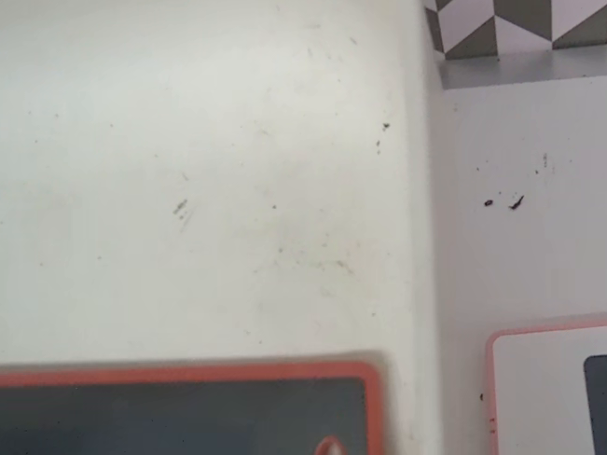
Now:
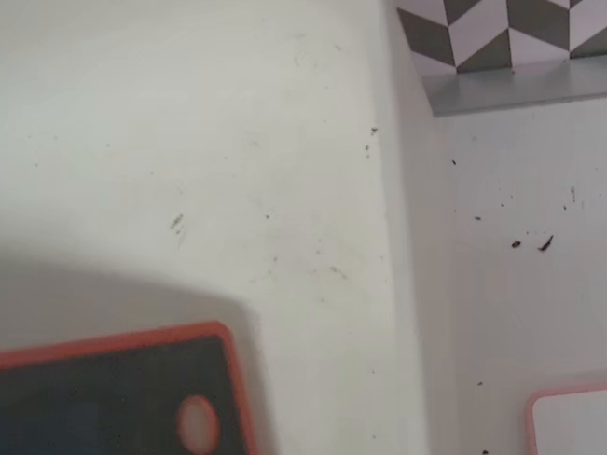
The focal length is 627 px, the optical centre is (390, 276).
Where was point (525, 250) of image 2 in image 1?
[496, 208]
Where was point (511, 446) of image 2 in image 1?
[471, 379]
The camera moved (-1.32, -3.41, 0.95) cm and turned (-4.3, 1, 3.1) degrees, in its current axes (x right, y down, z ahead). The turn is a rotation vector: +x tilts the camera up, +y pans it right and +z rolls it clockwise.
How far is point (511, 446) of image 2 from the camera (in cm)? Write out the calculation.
In image 1: (471, 379)
Lens distortion: small, but non-square pixels can throw off triangulation
Estimated depth ≈ 19.0 cm
